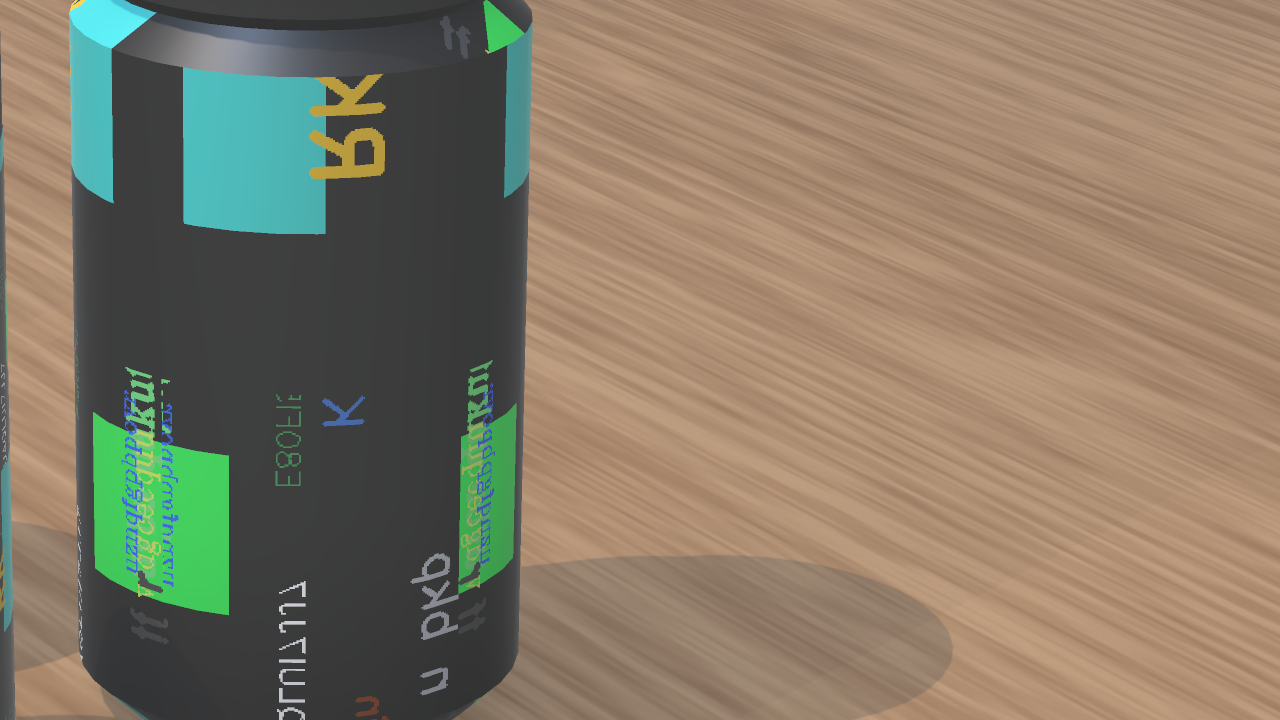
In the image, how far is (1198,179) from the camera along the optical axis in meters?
0.87

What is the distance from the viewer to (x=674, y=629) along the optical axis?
0.65 metres

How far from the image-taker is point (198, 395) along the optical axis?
1.900ft

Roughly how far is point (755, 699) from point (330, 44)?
0.402 ft

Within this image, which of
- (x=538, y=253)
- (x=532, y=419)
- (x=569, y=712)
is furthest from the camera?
(x=538, y=253)

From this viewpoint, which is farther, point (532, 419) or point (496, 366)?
point (532, 419)

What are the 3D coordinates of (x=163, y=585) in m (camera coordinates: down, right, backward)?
(0.031, -0.065, -0.591)

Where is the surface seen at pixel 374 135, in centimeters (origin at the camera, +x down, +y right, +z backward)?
(-2.9, -3.5, -56.7)

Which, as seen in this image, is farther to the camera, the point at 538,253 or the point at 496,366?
the point at 538,253

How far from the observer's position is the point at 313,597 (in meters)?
0.59

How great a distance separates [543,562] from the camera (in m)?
0.67

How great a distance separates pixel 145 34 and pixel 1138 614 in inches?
7.29

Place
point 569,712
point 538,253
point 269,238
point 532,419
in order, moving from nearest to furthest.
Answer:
1. point 269,238
2. point 569,712
3. point 532,419
4. point 538,253

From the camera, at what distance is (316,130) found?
56.4 centimetres

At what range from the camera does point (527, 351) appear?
76.0cm

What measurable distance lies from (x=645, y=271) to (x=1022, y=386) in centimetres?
8.6

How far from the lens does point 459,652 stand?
601 mm

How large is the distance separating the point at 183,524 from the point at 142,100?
0.06 meters

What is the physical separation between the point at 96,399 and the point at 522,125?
0.07 m

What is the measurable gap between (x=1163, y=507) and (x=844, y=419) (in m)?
0.06

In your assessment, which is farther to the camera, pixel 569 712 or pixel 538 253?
pixel 538 253

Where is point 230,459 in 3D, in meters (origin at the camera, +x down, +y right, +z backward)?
(0.013, -0.055, -0.581)

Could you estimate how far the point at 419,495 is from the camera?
0.59m
